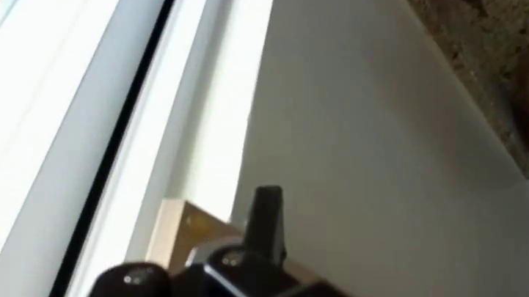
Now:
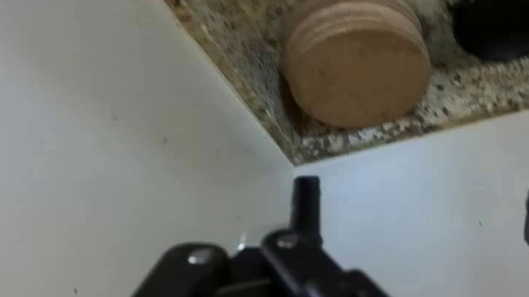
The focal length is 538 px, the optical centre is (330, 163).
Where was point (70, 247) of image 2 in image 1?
[443, 250]
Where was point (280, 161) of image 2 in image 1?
[515, 176]
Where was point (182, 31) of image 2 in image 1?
[454, 76]
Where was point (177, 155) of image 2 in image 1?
[470, 178]
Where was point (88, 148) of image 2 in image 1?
[436, 178]
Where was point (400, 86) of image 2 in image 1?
out of view
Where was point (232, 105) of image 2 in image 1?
[486, 132]
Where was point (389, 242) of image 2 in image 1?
out of view
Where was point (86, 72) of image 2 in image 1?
[425, 121]
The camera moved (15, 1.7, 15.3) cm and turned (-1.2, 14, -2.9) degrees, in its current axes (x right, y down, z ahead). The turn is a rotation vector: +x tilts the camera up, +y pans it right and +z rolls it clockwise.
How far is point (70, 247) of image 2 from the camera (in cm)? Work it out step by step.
Same point in image 1: (443, 250)
Lens distortion: small
Without the rotation = (443, 250) rotated by (1.2, -14, 2.9) degrees = (306, 239)
Parallax in x = 306 - 70 = 236 px
Pixels from centre = 306 - 330 = -24 px
Depth = (focal length · move right - pixels from centre · move ahead) / parallax = (538 · 15 - (-24) · 15.3) / 236 = (8070 - (-367.2)) / 236 = 8437.2 / 236 = 35.8 cm
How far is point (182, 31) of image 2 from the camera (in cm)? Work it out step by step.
Same point in image 1: (454, 76)
Lens distortion: small
Without the rotation = (454, 76) rotated by (1.2, -14, 2.9) degrees = (325, 70)
Parallax in x = 325 - 182 = 143 px
Pixels from centre = 325 - 330 = -5 px
Depth = (focal length · move right - pixels from centre · move ahead) / parallax = (538 · 15 - (-5) · 15.3) / 143 = (8070 - (-76.5)) / 143 = 8146.5 / 143 = 57.0 cm
